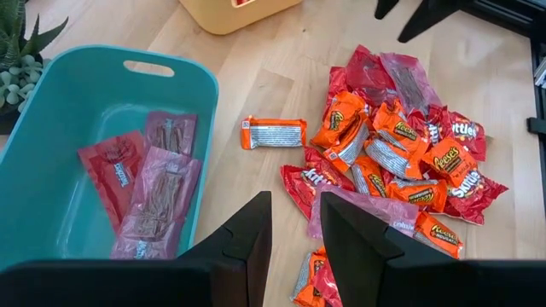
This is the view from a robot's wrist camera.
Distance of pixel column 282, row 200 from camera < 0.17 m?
no
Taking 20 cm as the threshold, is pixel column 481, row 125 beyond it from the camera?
yes
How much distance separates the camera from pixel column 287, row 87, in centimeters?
I'd say 36.5 cm.
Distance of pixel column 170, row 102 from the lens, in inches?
Around 12.2 in.
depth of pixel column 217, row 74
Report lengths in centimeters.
Depth: 35.4 cm.
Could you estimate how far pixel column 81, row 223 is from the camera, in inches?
About 10.2 in.
